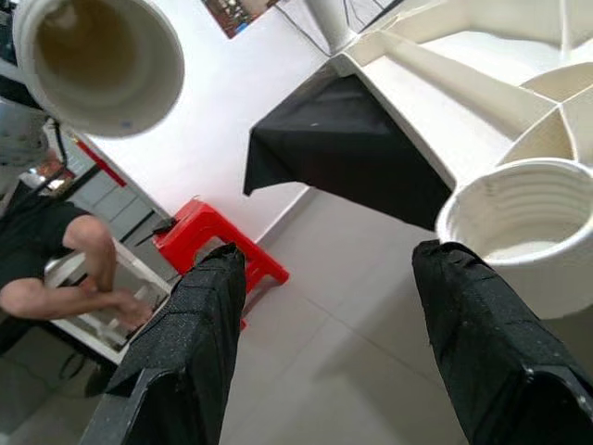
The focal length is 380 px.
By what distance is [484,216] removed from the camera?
164 millimetres

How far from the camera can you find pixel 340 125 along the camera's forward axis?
41.7 cm

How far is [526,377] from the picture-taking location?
0.187 ft

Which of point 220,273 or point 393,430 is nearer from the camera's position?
point 220,273

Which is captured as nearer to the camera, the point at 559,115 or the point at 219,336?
the point at 219,336

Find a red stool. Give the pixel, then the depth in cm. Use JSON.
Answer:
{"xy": [218, 235], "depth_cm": 141.9}

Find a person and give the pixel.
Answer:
(56, 268)

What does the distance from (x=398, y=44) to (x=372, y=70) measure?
54 millimetres

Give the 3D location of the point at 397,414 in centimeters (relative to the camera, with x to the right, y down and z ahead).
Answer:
(23.0, 43.9, 84.1)

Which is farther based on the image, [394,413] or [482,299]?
[394,413]

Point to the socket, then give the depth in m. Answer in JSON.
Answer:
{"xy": [519, 232], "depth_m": 0.159}

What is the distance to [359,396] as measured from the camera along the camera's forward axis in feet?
3.037

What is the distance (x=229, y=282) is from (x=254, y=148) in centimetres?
65.0

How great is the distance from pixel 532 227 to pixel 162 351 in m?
0.153

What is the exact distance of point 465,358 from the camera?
0.237 ft

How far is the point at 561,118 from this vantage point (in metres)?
0.165

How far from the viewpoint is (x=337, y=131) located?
41.3 centimetres

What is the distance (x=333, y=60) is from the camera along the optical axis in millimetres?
555

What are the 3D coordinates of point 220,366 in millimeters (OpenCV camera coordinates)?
(-15, 29, 75)

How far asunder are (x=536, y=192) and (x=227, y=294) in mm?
133
